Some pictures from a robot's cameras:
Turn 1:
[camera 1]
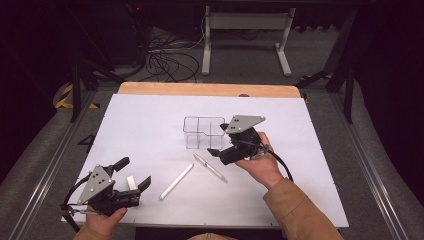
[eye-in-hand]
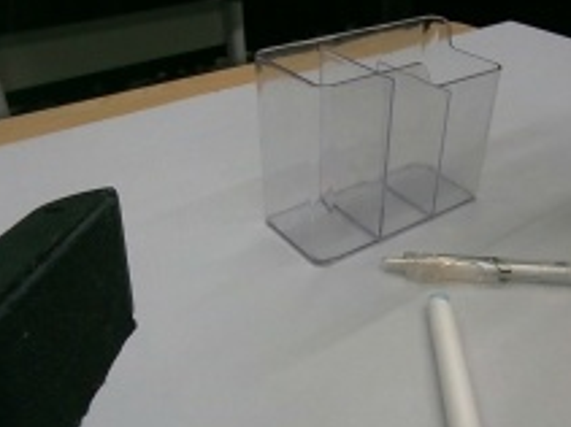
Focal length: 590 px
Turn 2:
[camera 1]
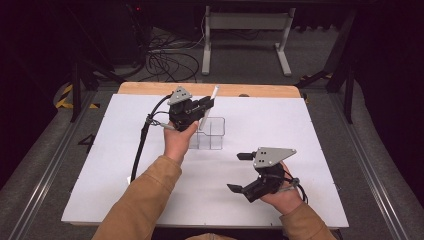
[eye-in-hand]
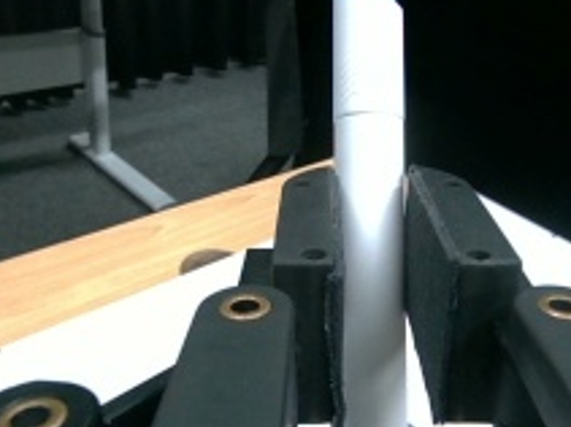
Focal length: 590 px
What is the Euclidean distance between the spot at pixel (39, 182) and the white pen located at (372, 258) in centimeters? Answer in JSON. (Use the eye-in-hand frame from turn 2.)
{"value_cm": 179.6}
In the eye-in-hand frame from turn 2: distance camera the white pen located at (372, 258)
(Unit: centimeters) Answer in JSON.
{"value_cm": 9.1}
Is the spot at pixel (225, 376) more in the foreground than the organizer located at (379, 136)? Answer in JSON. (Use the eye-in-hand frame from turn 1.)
{"value": true}
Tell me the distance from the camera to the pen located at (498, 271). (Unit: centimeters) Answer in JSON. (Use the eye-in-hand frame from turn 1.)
{"value_cm": 29.7}
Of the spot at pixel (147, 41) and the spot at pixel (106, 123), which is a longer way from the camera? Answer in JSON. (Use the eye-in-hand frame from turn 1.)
{"value": "spot at pixel (147, 41)"}
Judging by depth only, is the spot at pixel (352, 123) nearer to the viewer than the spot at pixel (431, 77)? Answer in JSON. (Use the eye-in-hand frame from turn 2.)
{"value": true}
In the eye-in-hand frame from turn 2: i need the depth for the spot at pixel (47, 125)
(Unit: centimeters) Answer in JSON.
{"value_cm": 206.4}
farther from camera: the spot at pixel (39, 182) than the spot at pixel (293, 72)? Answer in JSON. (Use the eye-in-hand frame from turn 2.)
{"value": true}
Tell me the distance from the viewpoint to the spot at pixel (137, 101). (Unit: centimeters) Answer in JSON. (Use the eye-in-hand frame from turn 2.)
{"value_cm": 234.8}
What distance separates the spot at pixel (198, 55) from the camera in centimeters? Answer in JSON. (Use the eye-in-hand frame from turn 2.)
{"value_cm": 252.1}
